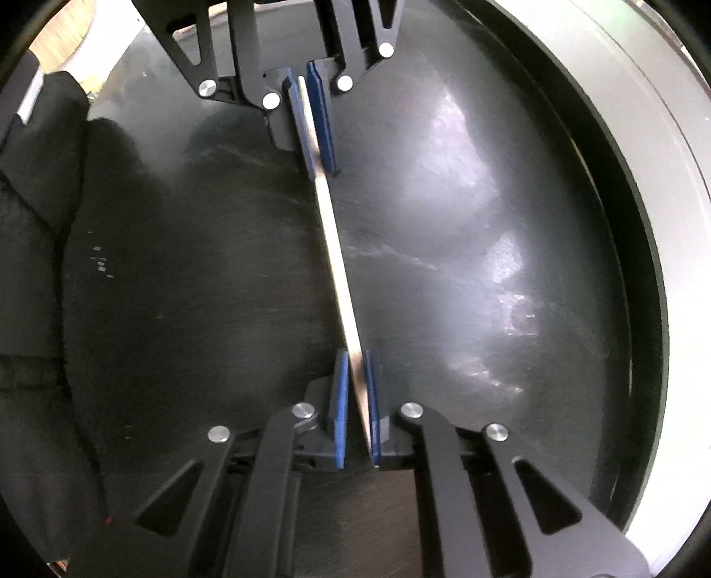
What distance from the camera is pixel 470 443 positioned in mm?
63

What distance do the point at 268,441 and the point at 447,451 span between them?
43 millimetres

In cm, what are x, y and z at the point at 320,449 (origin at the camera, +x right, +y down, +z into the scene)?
(-0.9, 4.0, 6.0)

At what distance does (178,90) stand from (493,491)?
0.35 meters

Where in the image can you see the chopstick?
(340,267)

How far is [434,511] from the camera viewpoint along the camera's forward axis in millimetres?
38

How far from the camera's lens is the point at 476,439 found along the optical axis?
64 millimetres

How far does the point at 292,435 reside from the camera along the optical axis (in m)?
0.06

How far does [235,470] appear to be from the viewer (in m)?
0.05

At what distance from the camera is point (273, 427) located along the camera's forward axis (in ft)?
0.21

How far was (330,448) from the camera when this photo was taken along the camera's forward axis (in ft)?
0.20

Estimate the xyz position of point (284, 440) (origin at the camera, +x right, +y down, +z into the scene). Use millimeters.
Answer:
(-18, 36, 58)

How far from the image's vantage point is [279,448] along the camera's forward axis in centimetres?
5.5

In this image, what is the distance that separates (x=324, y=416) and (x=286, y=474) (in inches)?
1.05

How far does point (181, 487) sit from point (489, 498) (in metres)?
0.07
